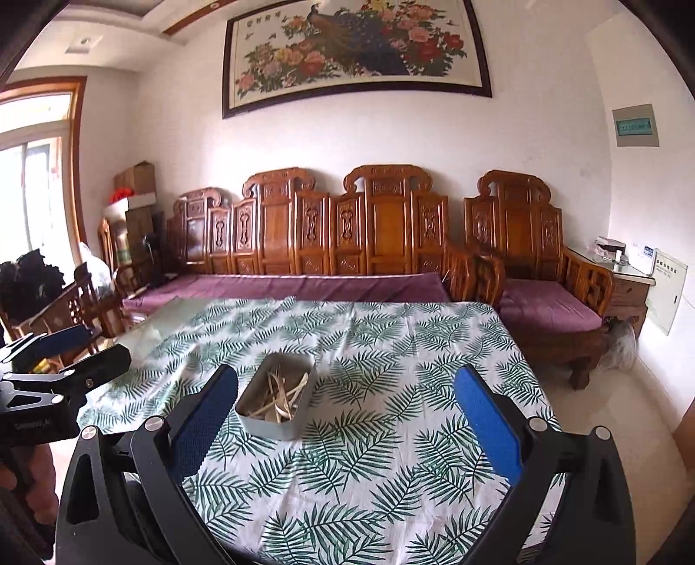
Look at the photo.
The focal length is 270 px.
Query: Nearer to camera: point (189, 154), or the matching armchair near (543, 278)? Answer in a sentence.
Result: Pretty sure it's the matching armchair near (543, 278).
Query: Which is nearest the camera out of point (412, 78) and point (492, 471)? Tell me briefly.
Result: Point (492, 471).
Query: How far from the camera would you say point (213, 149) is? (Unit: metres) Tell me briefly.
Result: 1.59 meters from the camera.
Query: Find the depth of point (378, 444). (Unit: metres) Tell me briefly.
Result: Around 0.42 meters.
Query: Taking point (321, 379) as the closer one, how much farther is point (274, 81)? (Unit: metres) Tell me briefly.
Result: 0.74 meters behind.
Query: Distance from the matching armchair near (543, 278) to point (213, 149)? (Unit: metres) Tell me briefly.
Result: roughly 2.43 meters
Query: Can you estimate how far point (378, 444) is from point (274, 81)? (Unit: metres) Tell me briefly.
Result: Estimated: 1.99 meters.
